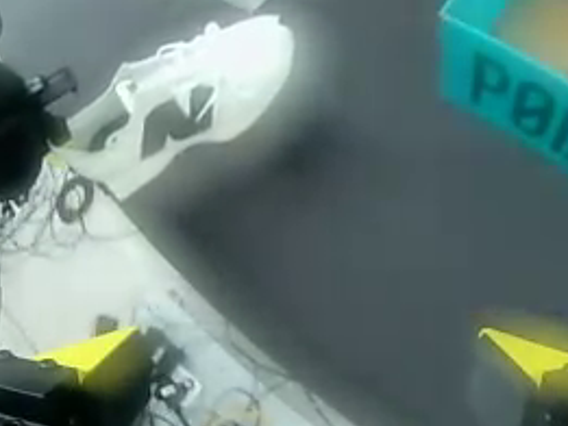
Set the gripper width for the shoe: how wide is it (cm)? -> 11.0 centimeters
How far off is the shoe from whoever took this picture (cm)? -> 47.1 centimeters
